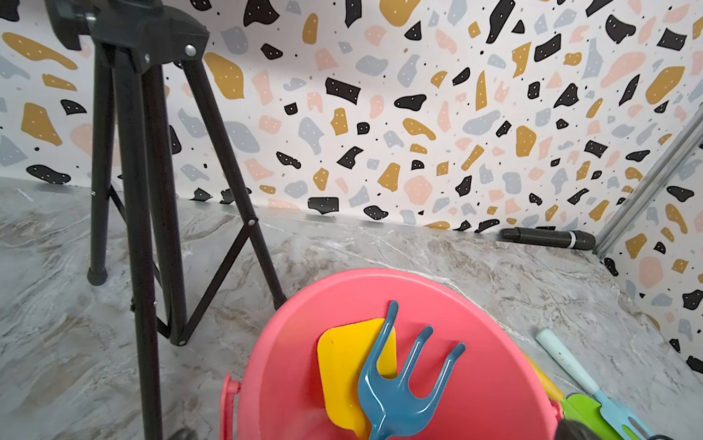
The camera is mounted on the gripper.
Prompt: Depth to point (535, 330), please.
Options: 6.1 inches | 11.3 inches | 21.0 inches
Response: 21.0 inches

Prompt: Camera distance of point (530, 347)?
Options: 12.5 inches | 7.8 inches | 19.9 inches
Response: 19.9 inches

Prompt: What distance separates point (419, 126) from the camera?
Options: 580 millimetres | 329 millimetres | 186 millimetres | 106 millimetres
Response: 580 millimetres

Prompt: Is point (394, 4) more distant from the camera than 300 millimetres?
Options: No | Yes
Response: Yes

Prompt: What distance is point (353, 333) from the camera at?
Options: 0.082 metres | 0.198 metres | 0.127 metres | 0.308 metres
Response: 0.308 metres

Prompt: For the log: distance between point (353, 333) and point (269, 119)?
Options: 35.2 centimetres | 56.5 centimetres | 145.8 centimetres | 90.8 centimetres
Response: 35.2 centimetres

